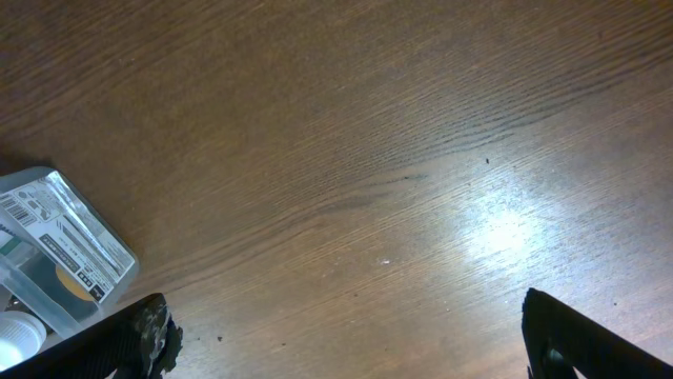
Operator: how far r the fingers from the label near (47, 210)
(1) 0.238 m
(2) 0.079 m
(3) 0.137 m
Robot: 1
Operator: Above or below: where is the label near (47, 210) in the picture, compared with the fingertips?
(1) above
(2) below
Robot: 1
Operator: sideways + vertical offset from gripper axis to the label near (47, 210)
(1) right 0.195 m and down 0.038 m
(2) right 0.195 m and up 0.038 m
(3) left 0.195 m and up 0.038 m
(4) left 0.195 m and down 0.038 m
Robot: 4
